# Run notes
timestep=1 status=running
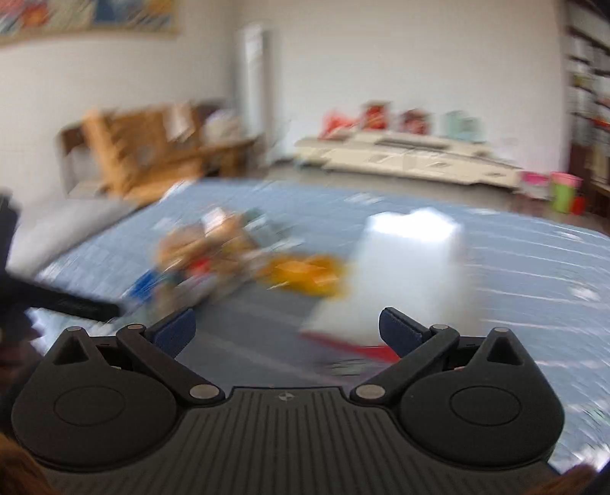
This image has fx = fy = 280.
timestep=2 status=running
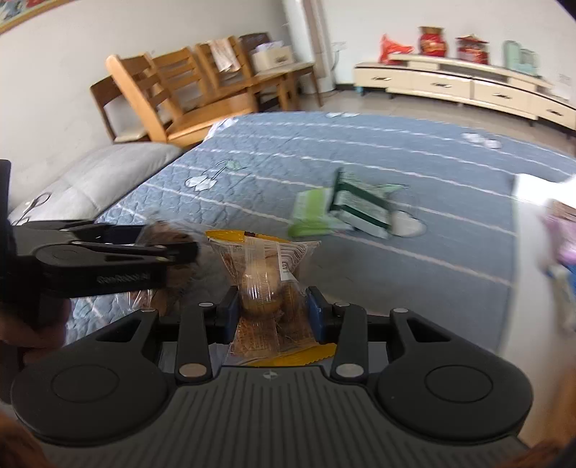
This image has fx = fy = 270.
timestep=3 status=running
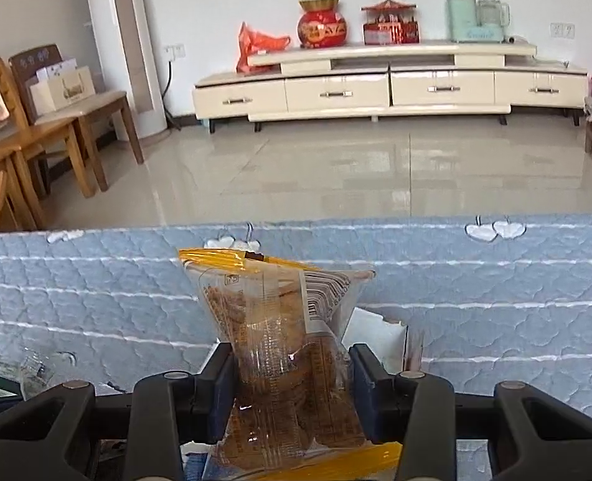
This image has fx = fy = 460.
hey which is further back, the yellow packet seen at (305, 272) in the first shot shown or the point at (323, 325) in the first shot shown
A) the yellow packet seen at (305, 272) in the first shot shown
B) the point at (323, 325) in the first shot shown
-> A
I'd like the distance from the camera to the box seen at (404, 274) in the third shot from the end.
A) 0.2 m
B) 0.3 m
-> B
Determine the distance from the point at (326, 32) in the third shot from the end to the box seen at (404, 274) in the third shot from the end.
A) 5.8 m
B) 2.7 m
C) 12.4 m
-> B
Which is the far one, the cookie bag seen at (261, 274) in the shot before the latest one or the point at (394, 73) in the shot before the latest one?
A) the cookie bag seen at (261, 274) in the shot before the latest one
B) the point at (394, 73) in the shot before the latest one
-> B
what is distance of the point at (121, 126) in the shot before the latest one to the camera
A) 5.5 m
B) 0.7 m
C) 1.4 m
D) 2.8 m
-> C
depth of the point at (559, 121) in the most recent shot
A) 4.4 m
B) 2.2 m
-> B
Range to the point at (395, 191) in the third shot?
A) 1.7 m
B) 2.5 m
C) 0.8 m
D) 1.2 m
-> A
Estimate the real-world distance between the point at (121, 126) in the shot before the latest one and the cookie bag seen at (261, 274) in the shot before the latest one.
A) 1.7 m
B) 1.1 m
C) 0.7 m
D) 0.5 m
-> A
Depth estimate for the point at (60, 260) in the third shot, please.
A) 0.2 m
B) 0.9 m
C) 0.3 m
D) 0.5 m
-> D
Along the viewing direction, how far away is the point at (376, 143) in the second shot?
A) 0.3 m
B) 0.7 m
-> A
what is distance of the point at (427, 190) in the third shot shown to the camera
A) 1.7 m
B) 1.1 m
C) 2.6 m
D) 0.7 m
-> A
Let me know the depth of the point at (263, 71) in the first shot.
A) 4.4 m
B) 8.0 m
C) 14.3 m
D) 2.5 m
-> D
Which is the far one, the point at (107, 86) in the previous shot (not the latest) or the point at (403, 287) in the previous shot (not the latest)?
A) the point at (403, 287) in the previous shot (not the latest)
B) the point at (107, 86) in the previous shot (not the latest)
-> B
